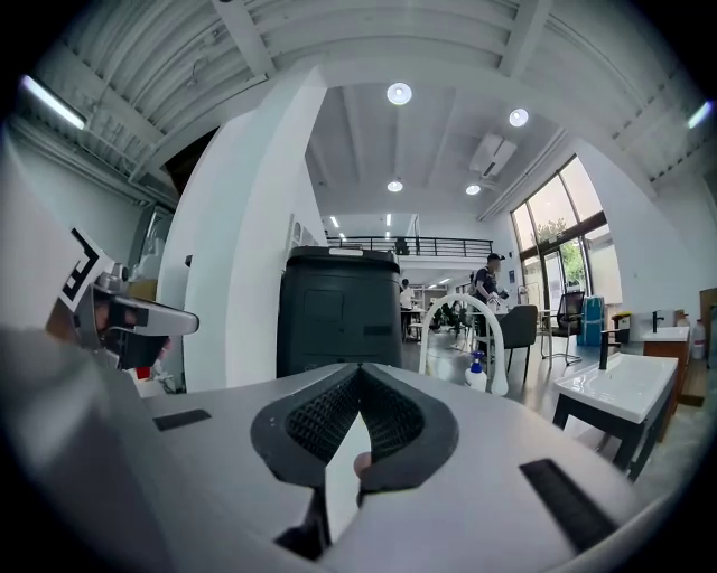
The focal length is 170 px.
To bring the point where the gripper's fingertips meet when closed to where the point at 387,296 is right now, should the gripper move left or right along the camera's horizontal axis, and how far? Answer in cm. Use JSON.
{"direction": "right", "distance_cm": 12.4}

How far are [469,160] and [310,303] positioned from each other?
6.03 m

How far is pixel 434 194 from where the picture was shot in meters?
5.66

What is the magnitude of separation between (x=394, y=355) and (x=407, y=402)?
2.203 feet

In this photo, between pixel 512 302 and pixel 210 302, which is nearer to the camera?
pixel 210 302

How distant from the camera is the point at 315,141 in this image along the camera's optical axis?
3.94m

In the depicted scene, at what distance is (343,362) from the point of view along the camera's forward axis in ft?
2.07

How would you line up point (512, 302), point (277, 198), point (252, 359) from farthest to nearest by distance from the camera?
point (512, 302), point (277, 198), point (252, 359)

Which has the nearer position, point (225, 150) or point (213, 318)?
point (213, 318)

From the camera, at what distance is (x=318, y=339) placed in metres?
0.64

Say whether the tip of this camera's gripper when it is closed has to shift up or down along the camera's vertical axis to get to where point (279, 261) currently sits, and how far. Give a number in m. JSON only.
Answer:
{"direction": "up", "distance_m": 0.134}

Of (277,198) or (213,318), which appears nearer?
(213,318)

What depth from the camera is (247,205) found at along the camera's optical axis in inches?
16.30

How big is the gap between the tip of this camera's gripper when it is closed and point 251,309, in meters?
0.47

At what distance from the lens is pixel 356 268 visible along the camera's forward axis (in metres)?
0.70

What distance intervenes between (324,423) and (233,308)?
1.454ft

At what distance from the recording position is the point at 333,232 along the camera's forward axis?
6.44 m

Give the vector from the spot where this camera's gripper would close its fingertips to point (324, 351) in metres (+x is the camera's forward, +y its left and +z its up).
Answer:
(0.523, 0.132, -0.220)

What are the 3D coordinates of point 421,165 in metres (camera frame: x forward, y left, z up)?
(4.461, -1.924, 3.644)

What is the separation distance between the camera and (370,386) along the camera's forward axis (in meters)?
0.09

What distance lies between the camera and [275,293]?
0.58 metres

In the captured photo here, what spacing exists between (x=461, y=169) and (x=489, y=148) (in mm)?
1197

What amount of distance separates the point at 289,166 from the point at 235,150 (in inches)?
9.10

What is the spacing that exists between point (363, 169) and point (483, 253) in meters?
5.30

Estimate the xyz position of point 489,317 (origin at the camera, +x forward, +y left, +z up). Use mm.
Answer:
(260, -234, -63)

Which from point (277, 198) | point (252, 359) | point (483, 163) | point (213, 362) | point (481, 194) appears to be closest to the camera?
point (213, 362)

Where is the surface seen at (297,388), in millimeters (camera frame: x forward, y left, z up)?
(73, 31, -52)
